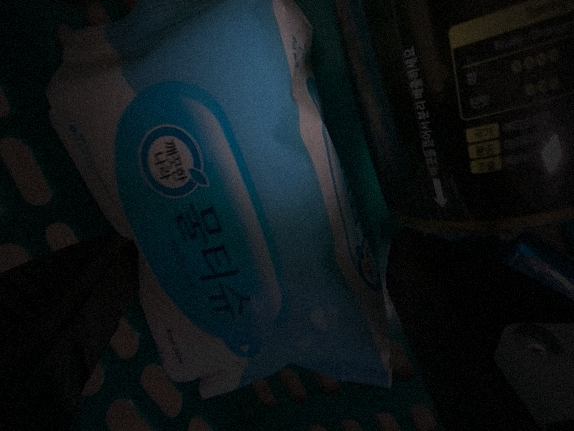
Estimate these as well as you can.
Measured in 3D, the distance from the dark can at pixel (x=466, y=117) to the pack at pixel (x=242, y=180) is 2.1 inches.
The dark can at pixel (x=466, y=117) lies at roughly 2.7 inches from the camera.
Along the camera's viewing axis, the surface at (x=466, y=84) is 2.6 inches out.
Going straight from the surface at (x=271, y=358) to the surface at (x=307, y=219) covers 2.0 inches.
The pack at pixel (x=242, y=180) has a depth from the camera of 3.6 inches.
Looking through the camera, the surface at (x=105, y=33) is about 4.4 inches away.
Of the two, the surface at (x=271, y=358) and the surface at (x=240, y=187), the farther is the surface at (x=271, y=358).
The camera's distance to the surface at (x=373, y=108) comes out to 3.3 inches.
